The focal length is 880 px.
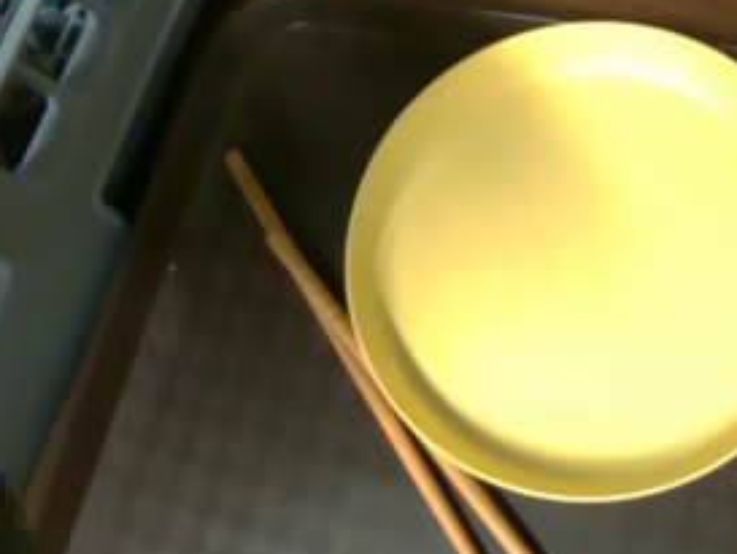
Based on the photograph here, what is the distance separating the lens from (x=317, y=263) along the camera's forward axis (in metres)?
0.381

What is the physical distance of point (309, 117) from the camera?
1.306 ft

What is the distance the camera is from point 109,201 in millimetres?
396

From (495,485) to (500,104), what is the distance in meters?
0.153

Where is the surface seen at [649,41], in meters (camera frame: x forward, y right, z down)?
(0.337, 0.112, -0.094)

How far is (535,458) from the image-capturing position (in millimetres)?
329

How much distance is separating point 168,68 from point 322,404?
168 millimetres

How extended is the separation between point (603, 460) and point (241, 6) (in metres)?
0.263

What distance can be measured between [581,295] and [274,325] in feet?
0.429

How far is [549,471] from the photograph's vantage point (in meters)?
0.324

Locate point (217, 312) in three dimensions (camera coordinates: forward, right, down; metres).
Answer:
(0.391, -0.065, 0.015)

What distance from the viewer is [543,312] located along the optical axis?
0.343 metres

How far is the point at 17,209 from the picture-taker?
356mm

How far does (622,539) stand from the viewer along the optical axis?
314 millimetres

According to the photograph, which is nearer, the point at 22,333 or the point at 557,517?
the point at 557,517

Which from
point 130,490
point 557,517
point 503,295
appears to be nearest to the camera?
point 557,517

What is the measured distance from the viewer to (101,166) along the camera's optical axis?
0.386 metres

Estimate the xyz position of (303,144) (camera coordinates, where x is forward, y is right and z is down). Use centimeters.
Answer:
(39.6, -2.8, -6.0)

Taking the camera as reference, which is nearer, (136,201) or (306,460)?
(306,460)

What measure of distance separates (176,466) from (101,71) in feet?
0.550

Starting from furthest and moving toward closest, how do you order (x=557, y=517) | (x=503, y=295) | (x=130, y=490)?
(x=130, y=490) > (x=503, y=295) > (x=557, y=517)

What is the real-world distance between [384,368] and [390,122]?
0.363 ft
